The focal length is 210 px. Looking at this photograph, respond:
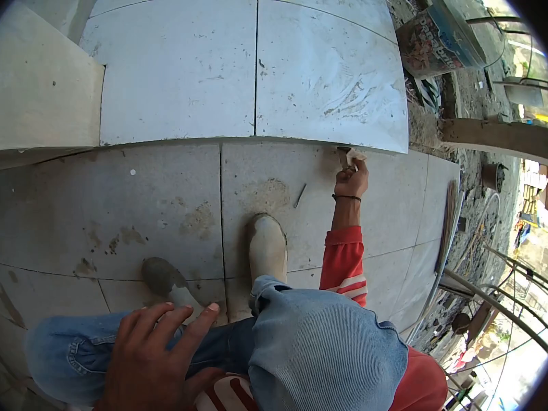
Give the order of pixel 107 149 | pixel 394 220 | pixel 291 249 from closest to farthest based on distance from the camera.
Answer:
1. pixel 107 149
2. pixel 291 249
3. pixel 394 220

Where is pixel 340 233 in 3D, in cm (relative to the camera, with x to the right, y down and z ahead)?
(14.4, 5.9, 43.6)

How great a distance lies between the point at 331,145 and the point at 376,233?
349 millimetres

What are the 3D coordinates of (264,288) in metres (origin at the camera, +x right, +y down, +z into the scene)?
(-0.016, 0.144, 0.346)

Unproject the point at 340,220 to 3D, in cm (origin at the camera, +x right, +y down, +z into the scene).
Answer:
(14.7, 3.4, 45.2)

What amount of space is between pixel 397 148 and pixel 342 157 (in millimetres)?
221

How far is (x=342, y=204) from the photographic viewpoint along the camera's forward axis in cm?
46.3

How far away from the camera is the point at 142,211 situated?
1.476ft

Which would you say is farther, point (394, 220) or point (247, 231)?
point (394, 220)

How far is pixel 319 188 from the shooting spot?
0.568 m

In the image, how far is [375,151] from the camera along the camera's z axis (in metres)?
0.596

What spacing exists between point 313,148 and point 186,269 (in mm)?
469

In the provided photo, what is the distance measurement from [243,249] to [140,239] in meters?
0.276

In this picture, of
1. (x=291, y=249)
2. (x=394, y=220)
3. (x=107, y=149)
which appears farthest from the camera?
(x=394, y=220)

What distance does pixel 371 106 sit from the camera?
1.649 feet

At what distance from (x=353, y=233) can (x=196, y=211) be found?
37.0 centimetres

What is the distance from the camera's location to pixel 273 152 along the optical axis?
51.2cm

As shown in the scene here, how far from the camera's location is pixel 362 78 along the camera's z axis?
0.480 m

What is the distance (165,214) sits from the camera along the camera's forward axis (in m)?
0.468

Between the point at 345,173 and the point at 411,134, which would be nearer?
the point at 345,173

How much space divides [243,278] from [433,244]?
0.974 meters

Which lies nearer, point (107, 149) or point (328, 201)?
point (107, 149)

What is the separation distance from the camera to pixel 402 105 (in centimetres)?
53.6
